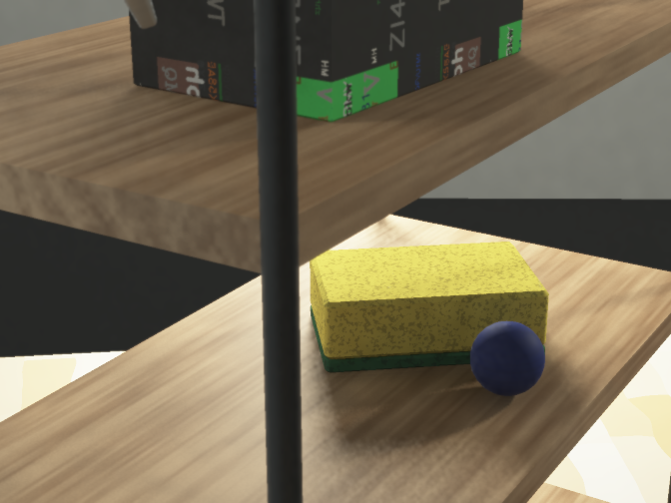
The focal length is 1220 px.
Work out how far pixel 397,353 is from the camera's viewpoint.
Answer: 530 mm
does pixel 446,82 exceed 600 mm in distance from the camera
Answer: no
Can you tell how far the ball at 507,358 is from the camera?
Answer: 492 mm
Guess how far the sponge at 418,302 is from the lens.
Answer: 522 mm
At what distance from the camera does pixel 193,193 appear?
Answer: 295 mm
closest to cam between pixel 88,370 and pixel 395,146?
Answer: pixel 395,146
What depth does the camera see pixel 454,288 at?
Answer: 532 mm
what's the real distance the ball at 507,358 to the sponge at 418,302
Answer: 50 mm
